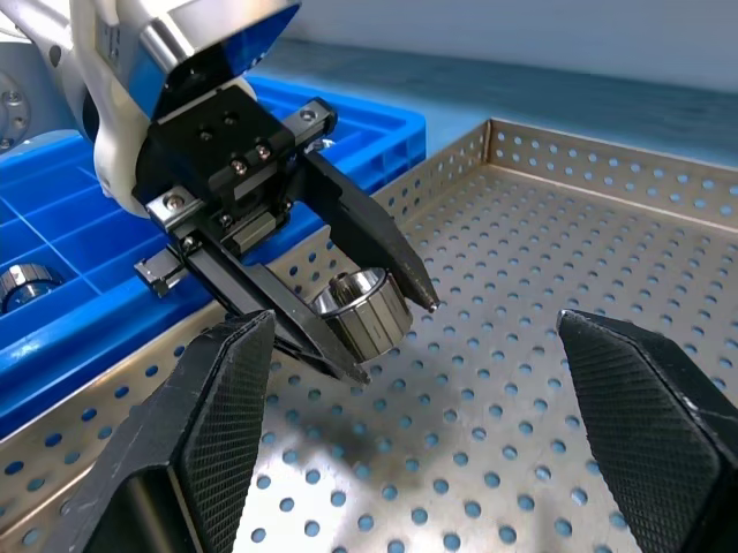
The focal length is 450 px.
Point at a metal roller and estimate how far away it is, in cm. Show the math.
Pixel: (362, 305)
Edge pixels: (337, 275), (397, 344)
Size in pixels = √((397 − 337)² + (344 − 275)²) = 91 px
Real size ≈ 3.4 cm
Depth = focal length × real size / size in pixels = 450 × 3.4 / 91 = 16.8 cm
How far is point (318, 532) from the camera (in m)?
0.171
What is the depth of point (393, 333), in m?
0.161
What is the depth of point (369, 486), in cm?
18.3
